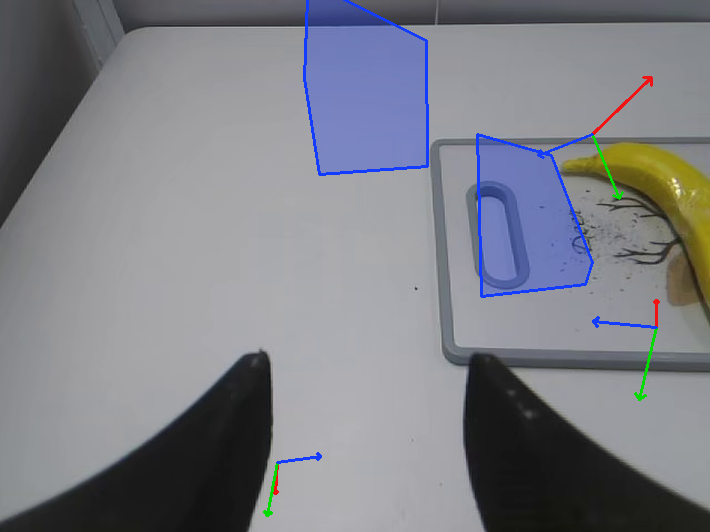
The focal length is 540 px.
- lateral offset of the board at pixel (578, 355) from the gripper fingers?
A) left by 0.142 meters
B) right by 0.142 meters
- B
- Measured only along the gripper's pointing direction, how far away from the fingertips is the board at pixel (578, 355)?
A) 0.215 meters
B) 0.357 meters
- A
